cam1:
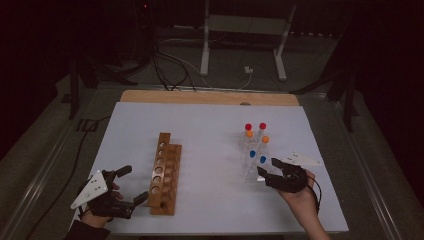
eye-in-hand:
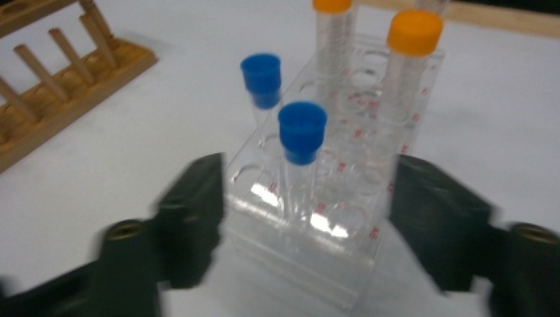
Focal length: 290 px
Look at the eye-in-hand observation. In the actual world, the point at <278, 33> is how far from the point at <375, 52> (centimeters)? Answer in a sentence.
A string stretched from the point at <278, 33> to the point at <375, 52> would measure 19.3cm.
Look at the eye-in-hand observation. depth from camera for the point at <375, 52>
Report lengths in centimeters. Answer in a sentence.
The range from the camera to the point at <375, 52> is 19.2cm.
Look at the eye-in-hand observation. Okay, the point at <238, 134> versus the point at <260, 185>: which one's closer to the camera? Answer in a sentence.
Between the point at <238, 134> and the point at <260, 185>, the lens is nearest to the point at <260, 185>.
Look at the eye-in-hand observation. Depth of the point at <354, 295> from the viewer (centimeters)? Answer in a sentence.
The distance from the camera to the point at <354, 295> is 14.1cm.
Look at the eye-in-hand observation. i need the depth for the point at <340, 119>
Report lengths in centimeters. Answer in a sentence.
Seen from the camera, the point at <340, 119> lies at a depth of 16.2cm.
